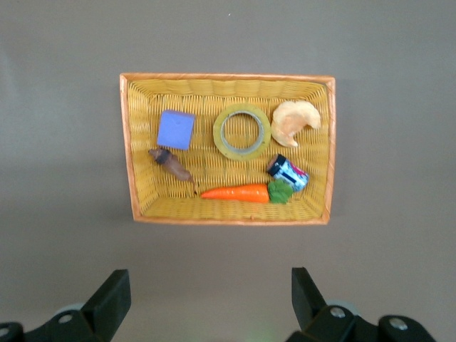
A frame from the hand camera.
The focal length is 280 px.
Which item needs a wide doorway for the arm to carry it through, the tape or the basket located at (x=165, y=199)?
the basket
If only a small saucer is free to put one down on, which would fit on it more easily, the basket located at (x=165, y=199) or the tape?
the tape
